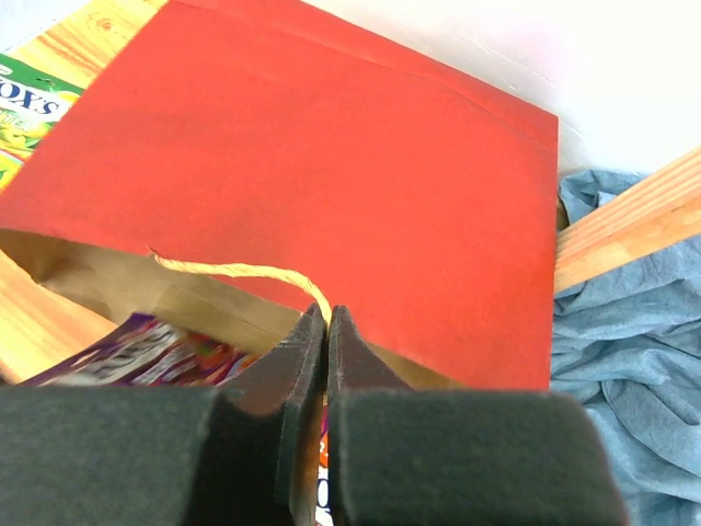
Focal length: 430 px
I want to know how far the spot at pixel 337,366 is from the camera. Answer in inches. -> around 3.5in
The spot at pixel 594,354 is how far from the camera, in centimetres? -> around 34.0cm
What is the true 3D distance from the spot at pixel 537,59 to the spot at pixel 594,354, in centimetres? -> around 24.7cm
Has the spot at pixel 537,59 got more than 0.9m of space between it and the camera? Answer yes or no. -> no
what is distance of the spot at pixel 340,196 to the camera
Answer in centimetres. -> around 25.3cm
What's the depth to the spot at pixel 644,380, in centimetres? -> around 32.2cm
